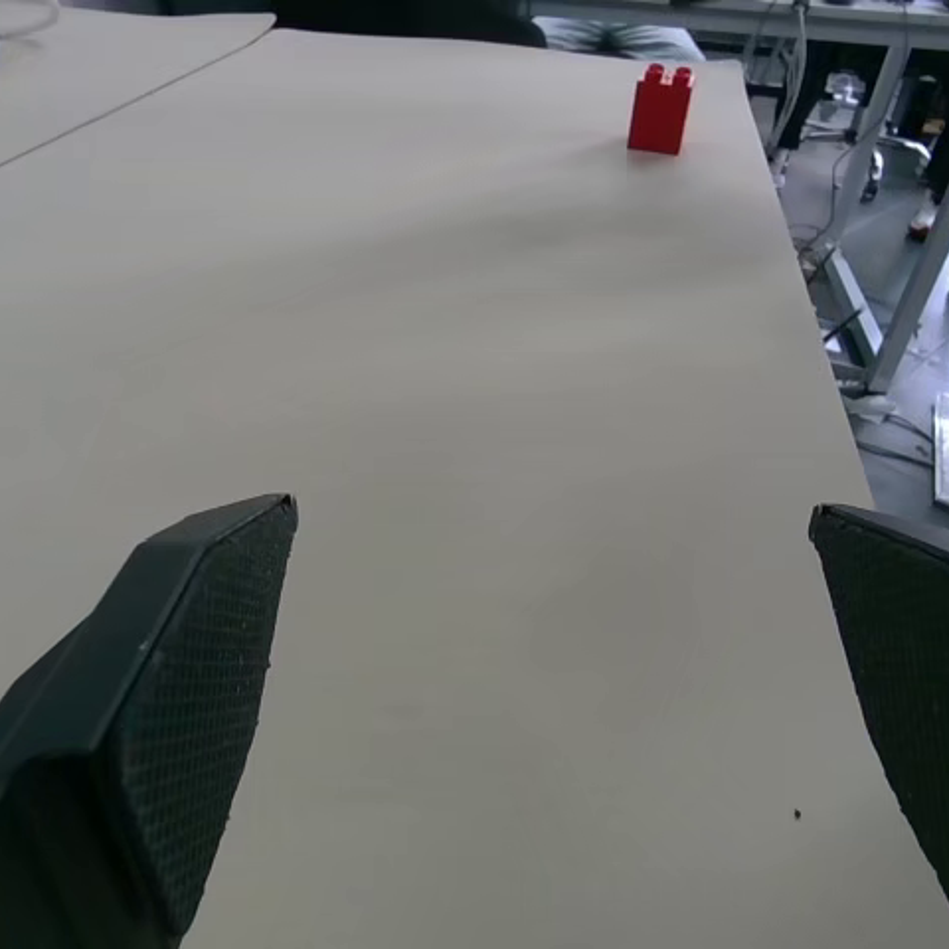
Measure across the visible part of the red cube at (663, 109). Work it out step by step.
Actual size ~ 3.5 cm
Endpoints: (632, 105), (687, 113)
Size in the image = sqrt((687 - 632)**2 + (113 - 105)**2) = 56 px
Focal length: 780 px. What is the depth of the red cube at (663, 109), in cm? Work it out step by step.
Depth = focal length * actual size / size in the image = 780 * 3.5 / 56 = 48.8 cm
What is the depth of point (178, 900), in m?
0.066
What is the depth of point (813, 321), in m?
0.323
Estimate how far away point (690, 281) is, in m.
0.351
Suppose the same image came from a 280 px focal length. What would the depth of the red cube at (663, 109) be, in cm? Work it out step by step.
Depth = focal length * actual size / size in the image = 280 * 3.5 / 56 = 17.5 cm
